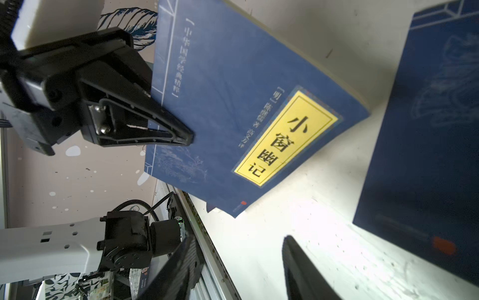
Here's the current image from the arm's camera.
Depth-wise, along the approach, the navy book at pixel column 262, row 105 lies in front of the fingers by 4.5 centimeters.
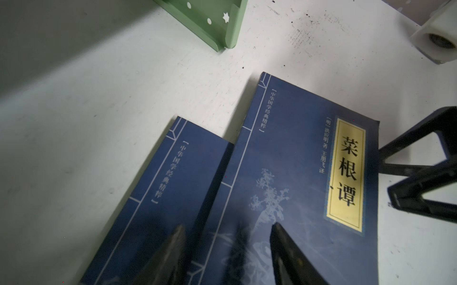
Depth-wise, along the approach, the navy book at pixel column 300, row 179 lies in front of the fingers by 4.4 centimeters.
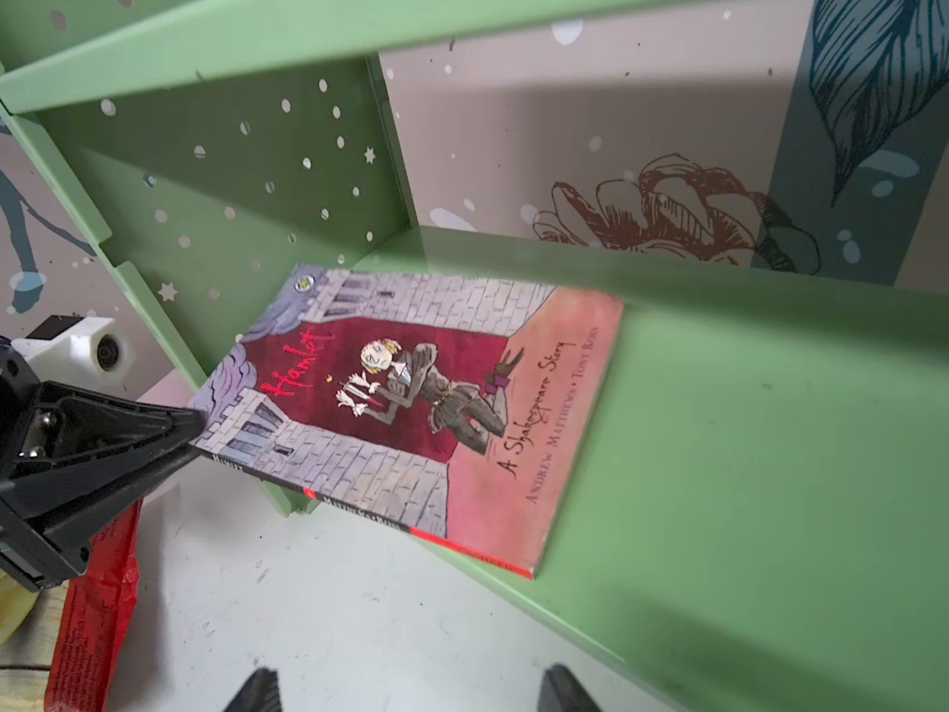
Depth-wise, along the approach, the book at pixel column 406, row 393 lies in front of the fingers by 13.8 centimeters.
